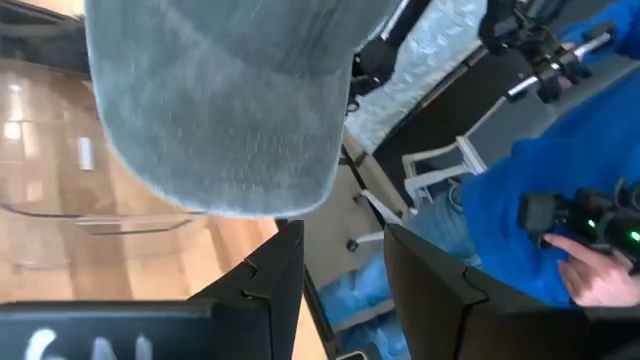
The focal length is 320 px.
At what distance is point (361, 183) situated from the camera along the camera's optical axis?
2.28 metres

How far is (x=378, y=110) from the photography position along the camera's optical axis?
2339mm

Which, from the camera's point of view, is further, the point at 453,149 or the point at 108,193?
the point at 453,149

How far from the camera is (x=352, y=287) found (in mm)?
1076

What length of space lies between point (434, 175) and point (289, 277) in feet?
5.16

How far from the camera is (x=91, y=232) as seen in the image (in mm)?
295

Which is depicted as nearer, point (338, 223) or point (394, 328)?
point (394, 328)

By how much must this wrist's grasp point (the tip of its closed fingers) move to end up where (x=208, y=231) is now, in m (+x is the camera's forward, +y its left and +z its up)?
(0.260, 0.140, -0.037)

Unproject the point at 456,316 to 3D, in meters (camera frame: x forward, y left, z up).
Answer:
(0.063, -0.026, -0.026)

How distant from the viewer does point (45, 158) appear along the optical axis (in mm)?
307

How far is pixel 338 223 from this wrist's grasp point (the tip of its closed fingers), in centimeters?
178.9

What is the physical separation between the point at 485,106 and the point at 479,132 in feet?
1.52

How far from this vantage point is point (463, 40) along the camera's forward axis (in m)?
1.91

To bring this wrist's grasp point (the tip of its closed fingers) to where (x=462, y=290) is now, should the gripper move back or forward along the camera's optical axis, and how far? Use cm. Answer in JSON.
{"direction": "back", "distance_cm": 4.6}

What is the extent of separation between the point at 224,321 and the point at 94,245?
0.33m

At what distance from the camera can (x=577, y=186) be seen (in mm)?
558

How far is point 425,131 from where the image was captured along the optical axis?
2125 millimetres

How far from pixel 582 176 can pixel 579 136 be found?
7.2cm

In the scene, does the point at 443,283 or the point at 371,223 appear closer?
the point at 443,283

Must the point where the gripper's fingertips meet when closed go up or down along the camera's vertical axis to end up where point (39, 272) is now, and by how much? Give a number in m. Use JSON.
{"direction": "down", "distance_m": 0.053}

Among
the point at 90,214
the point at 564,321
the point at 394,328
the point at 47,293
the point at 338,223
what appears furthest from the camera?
the point at 338,223

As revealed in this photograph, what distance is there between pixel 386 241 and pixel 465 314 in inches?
1.64

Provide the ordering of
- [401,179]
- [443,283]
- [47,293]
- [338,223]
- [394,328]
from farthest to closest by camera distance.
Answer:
[401,179] → [338,223] → [394,328] → [47,293] → [443,283]

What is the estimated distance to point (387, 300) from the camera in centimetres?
108.1

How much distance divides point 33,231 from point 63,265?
38 mm

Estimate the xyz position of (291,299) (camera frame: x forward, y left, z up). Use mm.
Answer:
(78, 7, -28)

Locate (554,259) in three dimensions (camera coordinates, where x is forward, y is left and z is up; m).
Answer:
(0.583, -0.423, -0.140)
